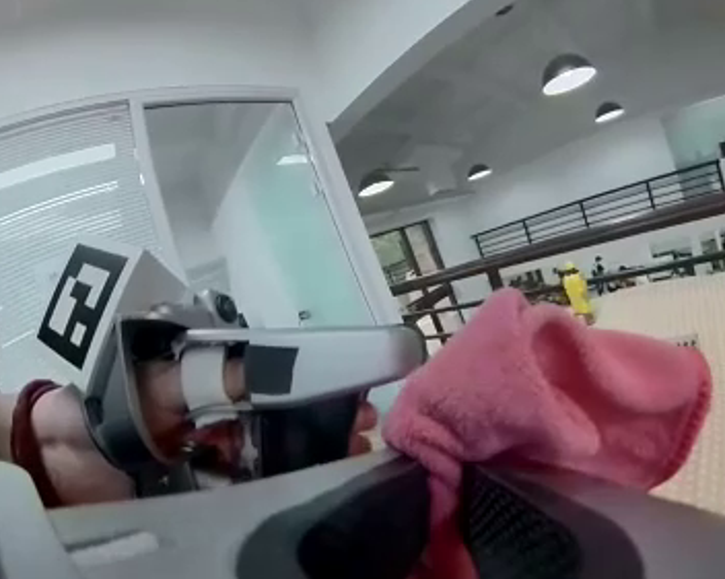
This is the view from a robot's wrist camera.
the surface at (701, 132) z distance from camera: 3.76 metres
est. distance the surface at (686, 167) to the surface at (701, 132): 0.90 metres
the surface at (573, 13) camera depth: 2.96 metres
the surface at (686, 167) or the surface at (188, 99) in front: the surface at (188, 99)
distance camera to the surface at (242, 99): 1.87 metres
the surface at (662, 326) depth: 0.59 metres
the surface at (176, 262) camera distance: 1.56 metres
